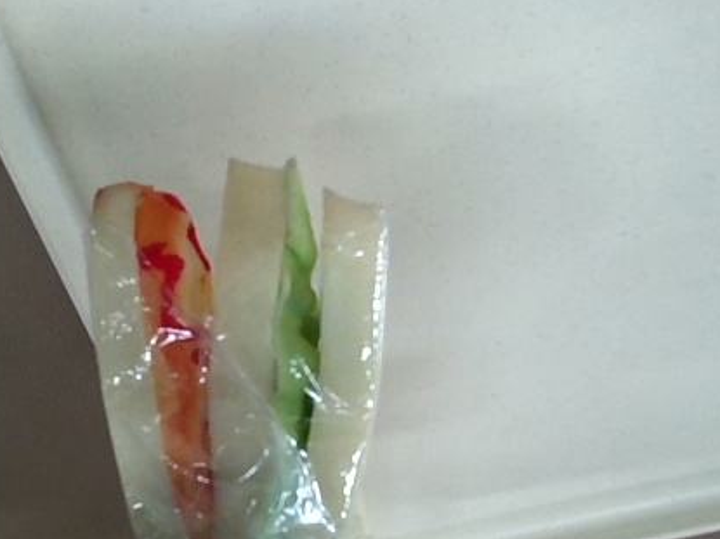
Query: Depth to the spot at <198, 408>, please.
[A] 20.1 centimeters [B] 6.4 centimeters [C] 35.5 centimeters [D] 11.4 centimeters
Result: D
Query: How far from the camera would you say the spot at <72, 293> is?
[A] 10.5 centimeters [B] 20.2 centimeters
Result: B
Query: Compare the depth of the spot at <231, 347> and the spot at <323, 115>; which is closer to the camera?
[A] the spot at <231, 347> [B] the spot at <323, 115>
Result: A
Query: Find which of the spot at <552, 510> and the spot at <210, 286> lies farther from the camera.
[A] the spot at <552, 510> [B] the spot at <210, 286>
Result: A
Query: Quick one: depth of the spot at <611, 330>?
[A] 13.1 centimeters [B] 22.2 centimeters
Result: B
